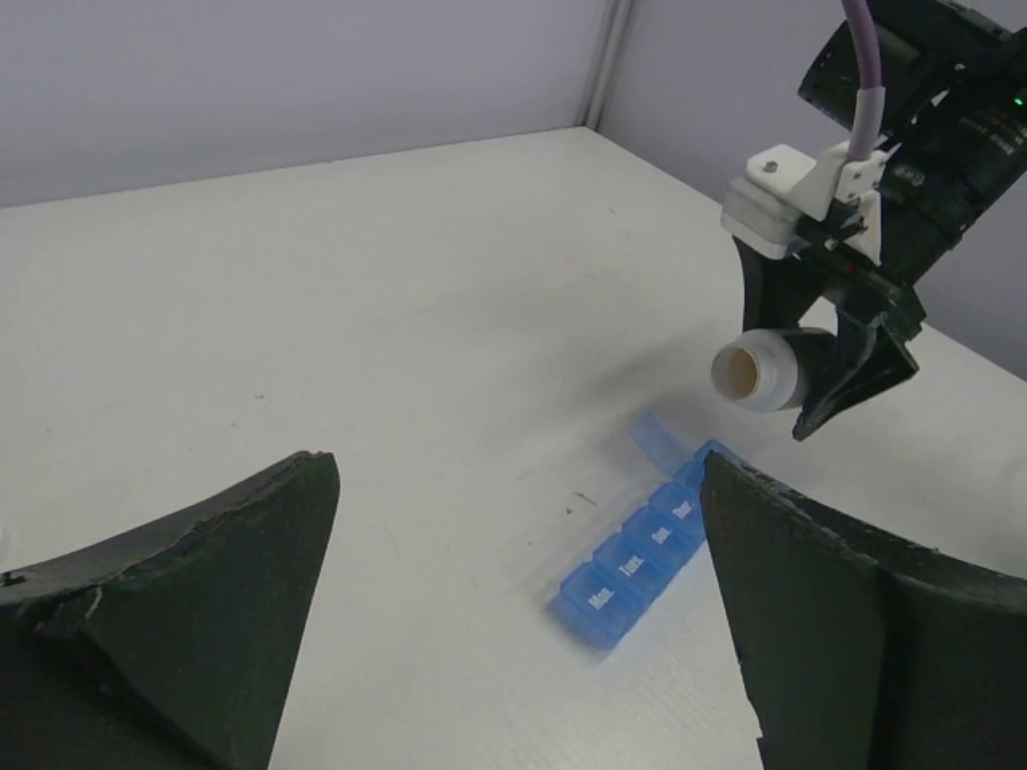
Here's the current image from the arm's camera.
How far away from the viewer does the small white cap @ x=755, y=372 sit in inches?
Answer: 14.1
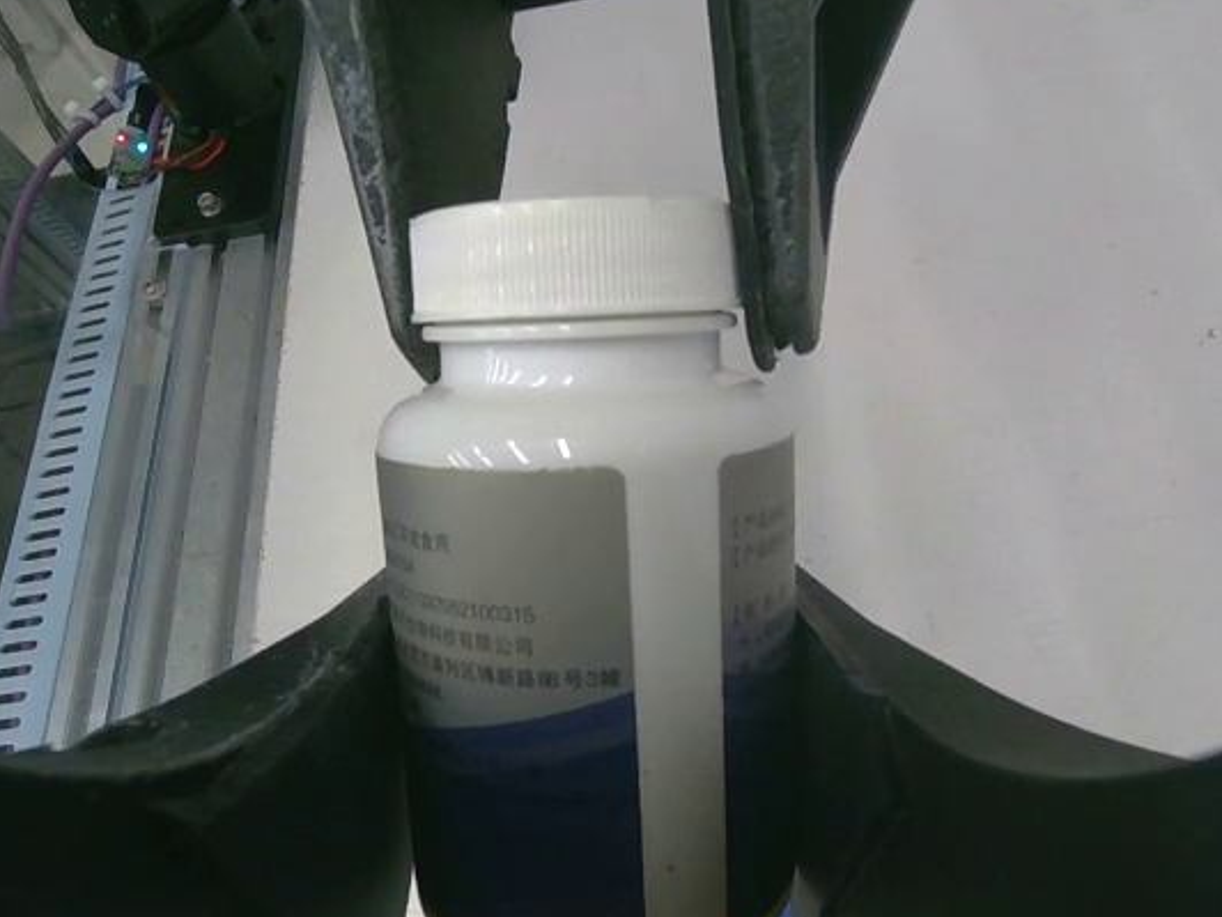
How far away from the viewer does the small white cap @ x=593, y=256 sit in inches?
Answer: 3.4
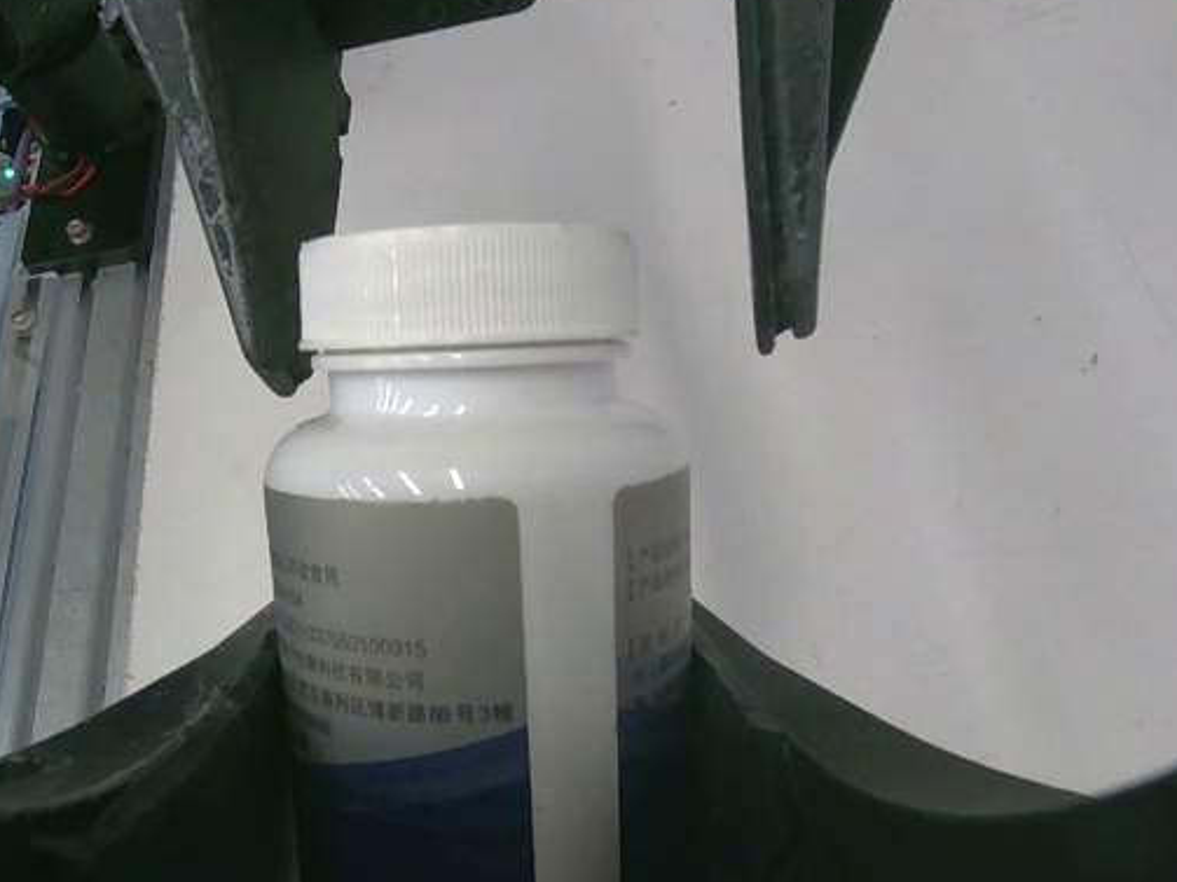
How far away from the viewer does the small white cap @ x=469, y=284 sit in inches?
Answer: 3.4
